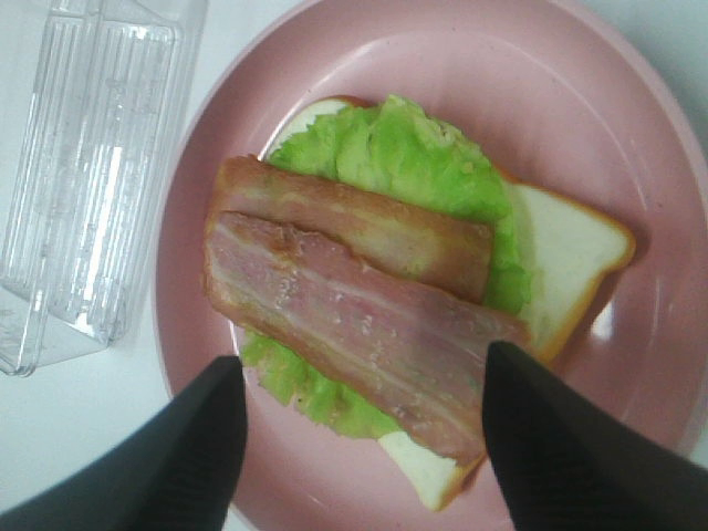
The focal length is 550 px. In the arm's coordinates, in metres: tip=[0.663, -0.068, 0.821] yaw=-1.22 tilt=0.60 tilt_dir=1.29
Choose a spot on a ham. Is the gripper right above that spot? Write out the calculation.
Ham: at (365, 320)
Going straight down, the gripper lands at: (435, 345)
Offset right in the picture ≈ -0.026 m
Offset up in the picture ≈ 0.005 m
Picture right, in the arm's axes = (cos(yaw), sin(yaw)) = (cos(-1.22), sin(-1.22)) = (0.344, -0.939)
Picture up, in the arm's axes = (-sin(yaw), cos(yaw)) = (0.939, 0.344)
Move = offset right · picture right + offset up · picture up = -0.026 · (0.344, -0.939) + 0.005 · (0.939, 0.344) = (-0.004, 0.026) m
Goal = tip + move = (0.663, -0.068) + (-0.004, 0.026) = (0.659, -0.042) m
Length of the move = √((-0.004)² + 0.026²) = 0.026 m
Lined up (within 0.02 m)? 0.026 ≥ 0.02, so no
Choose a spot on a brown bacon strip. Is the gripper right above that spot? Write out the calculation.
Brown bacon strip: at (365, 217)
Going straight down, the gripper lands at: (435, 345)
Offset right in the picture ≈ -0.029 m
Offset up in the picture ≈ 0.039 m
Picture right, in the arm's axes = (cos(yaw), sin(yaw)) = (cos(-1.22), sin(-1.22)) = (0.344, -0.939)
Picture up, in the arm's axes = (-sin(yaw), cos(yaw)) = (0.939, 0.344)
Move = offset right · picture right + offset up · picture up = -0.029 · (0.344, -0.939) + 0.039 · (0.939, 0.344) = (0.027, 0.041) m
Goal = tip + move = (0.663, -0.068) + (0.027, 0.041) = (0.690, -0.027) m
Length of the move = √(0.027² + 0.041²) = 0.049 m
Lined up (within 0.02 m)? 0.049 ≥ 0.02, so no
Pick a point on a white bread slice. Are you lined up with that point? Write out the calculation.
White bread slice: at (564, 248)
Going straight down, the gripper lands at: (435, 345)
Offset right in the picture ≈ 0.034 m
Offset up in the picture ≈ 0.030 m
Picture right, in the arm's axes = (cos(yaw), sin(yaw)) = (cos(-1.22), sin(-1.22)) = (0.344, -0.939)
Picture up, in the arm's axes = (-sin(yaw), cos(yaw)) = (0.939, 0.344)
Move = offset right · picture right + offset up · picture up = 0.034 · (0.344, -0.939) + 0.030 · (0.939, 0.344) = (0.040, -0.022) m
Goal = tip + move = (0.663, -0.068) + (0.040, -0.022) = (0.703, -0.090) m
Length of the move = √(0.040² + (-0.022)²) = 0.046 m
Lined up (within 0.02 m)? 0.046 ≥ 0.02, so no
